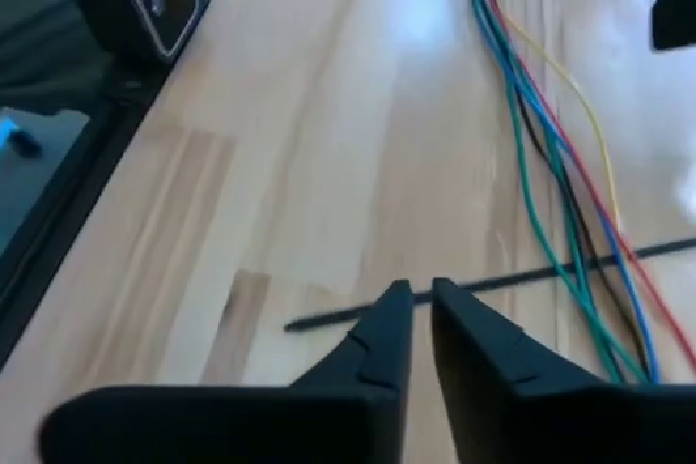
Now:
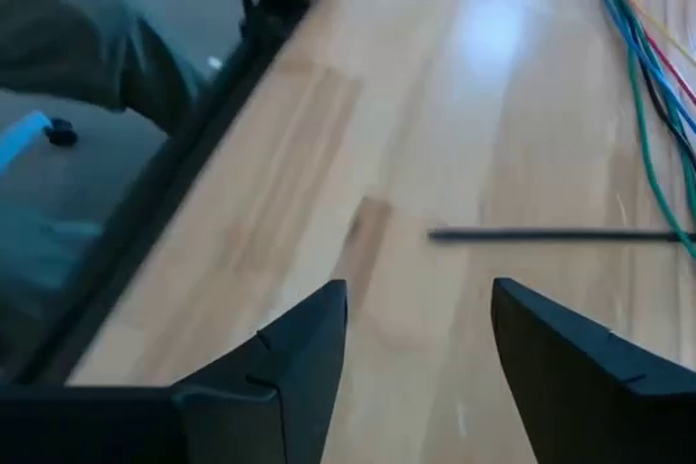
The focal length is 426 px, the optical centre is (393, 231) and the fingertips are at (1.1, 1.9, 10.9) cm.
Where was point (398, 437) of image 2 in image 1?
out of view
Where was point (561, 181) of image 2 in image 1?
[443, 226]
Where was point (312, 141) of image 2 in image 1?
[182, 215]
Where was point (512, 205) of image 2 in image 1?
[394, 259]
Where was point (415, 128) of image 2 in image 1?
[291, 187]
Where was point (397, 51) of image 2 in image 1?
[270, 103]
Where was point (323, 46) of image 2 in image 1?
[190, 106]
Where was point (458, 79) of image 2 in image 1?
[335, 125]
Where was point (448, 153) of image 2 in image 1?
[326, 211]
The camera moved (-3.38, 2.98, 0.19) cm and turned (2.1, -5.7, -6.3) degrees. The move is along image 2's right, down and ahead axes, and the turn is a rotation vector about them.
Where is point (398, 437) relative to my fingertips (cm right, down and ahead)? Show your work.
In image 1: out of view, so can't triangulate
Depth by eye: about 13.2 cm
Right of the camera = (x - centre x) * depth / focal length = (398 - 393) * 13.2 / 426 = 0.2 cm
Down from the camera = (y - centre y) * depth / focal length = (437 - 231) * 13.2 / 426 = 6.4 cm
From the fingertips = (right, down, depth) - fingertips = (0.2, 6.4, 13.2) - (1.1, 1.9, 10.9) = (-0.9, 4.5, 2.3) cm
Between the fingers? no
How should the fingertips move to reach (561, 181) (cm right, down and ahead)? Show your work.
In image 1: (443, 226)
Lens distortion: small
With the camera's turn undone = (443, 226) rotated by (-2.1, 5.7, 6.3) degrees = (486, 250)
Parallax in x = 486 - 561 = -75 px
Pixels from centre = 486 - 393 = 93 px
Depth = (focal length * move right - pixels from centre * move ahead) / parallax = (426 * (-3.38) - 93 * 0.19) / (-75) = (-1439.88 - 17.67) / (-75) = -1457.55 / (-75) = 19.4 cm
Right of the camera = (x - centre x) * depth / focal length = (561 - 393) * 19.4 / 426 = 7.7 cm
Down from the camera = (y - centre y) * depth / focal length = (181 - 231) * 19.4 / 426 = -2.3 cm
From the fingertips = (right, down, depth) - fingertips = (7.7, -2.3, 19.4) - (1.1, 1.9, 10.9) = (6.6, -4.2, 8.5) cm
Between the fingers? no
